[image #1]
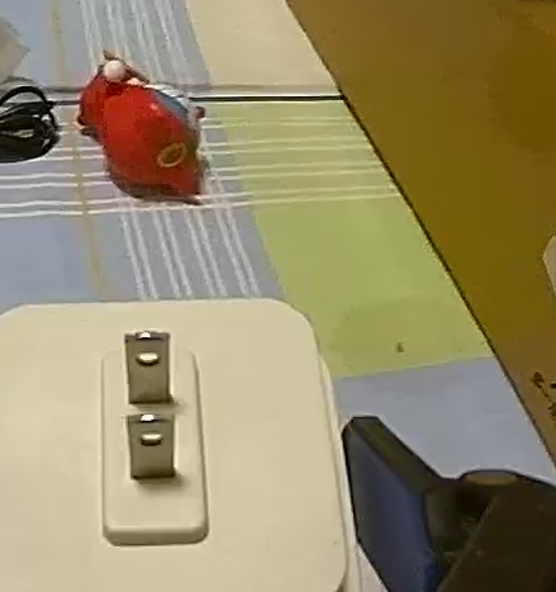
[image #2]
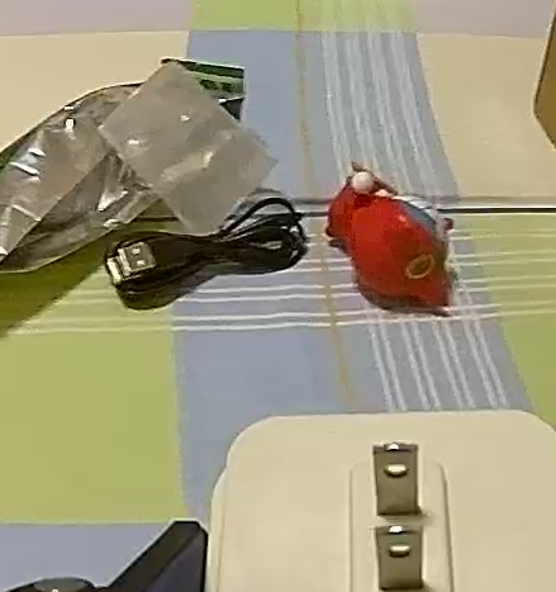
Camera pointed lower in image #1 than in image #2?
yes
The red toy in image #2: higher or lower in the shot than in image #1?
lower
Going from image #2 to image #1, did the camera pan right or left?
right
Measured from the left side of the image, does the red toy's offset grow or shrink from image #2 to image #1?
shrink
